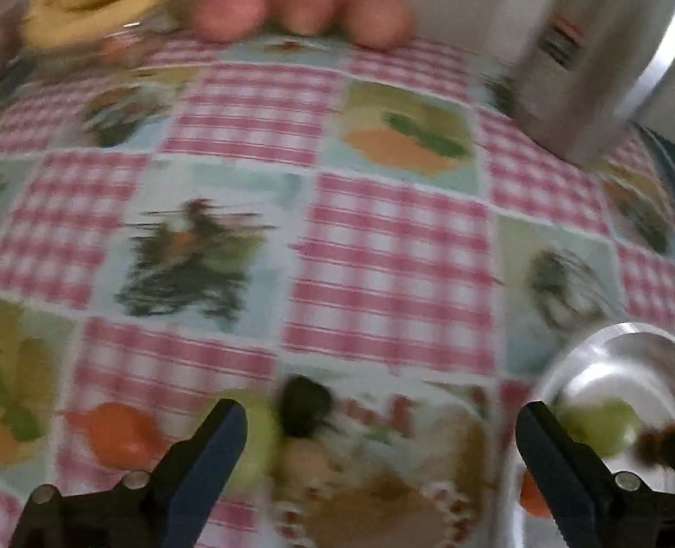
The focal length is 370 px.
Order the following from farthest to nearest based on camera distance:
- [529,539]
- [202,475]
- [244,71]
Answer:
[244,71]
[529,539]
[202,475]

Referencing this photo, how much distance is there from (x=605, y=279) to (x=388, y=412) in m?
0.201

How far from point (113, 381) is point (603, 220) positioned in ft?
1.258

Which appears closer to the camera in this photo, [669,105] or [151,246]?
[151,246]

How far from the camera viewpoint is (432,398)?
188 mm

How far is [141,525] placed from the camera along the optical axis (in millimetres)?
55

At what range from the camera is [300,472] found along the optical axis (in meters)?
0.146

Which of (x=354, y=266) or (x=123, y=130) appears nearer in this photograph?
(x=354, y=266)

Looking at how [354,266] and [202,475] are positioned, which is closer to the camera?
[202,475]

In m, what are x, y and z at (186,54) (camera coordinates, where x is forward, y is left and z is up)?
(0.312, 0.159, 0.225)

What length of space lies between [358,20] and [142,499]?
390mm

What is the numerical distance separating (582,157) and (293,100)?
26.8 cm

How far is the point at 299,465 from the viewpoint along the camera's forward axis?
5.81 inches

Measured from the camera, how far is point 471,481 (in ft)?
0.551

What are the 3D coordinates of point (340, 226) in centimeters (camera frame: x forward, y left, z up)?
(23.1, -0.2, 3.0)

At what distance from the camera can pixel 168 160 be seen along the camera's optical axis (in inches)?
9.59

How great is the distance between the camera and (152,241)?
21.5cm

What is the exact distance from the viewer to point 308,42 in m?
0.332

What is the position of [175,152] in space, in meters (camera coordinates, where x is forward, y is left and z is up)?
(0.247, 0.121, 0.090)

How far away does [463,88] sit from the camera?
0.322 m

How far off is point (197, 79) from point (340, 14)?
16.1cm

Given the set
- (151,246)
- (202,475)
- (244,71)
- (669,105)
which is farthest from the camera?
(669,105)

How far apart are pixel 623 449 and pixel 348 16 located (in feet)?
1.395
